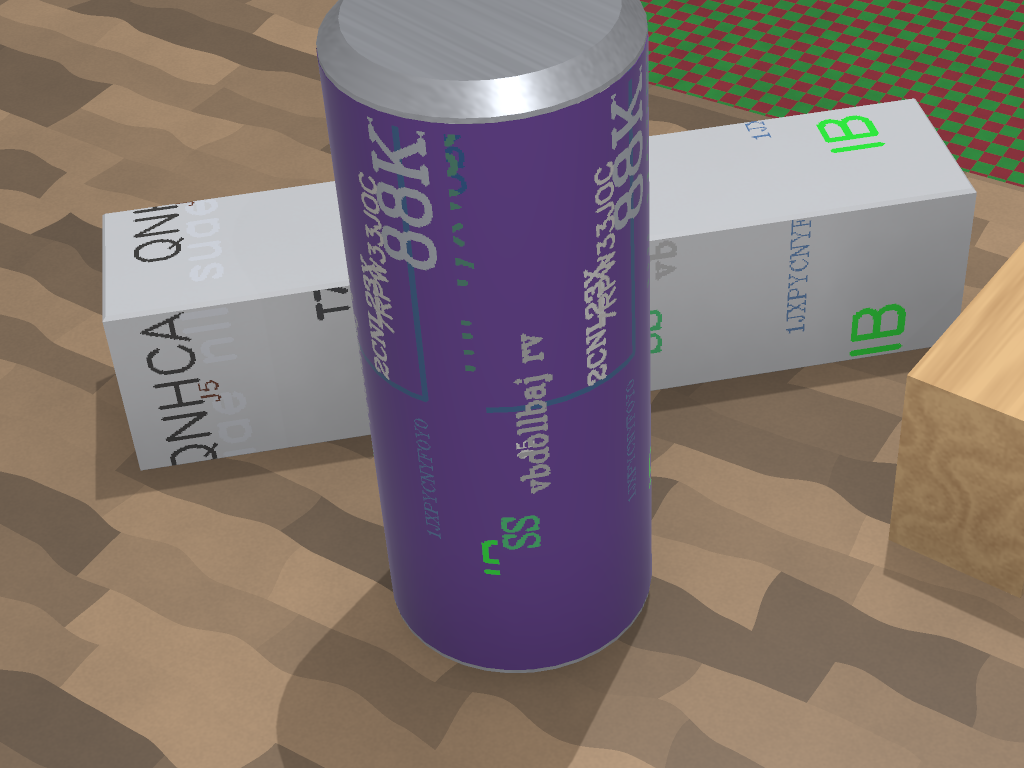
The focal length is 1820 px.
distance from camera to the can at pixel (501, 311):
295 millimetres
distance from camera to point (514, 365):
302 millimetres
distance from camera to point (218, 385):
396 millimetres
distance from camera to point (758, 556):
378 millimetres
distance from camera to point (560, 335):
301 millimetres
distance from camera to point (108, 751):
349 millimetres
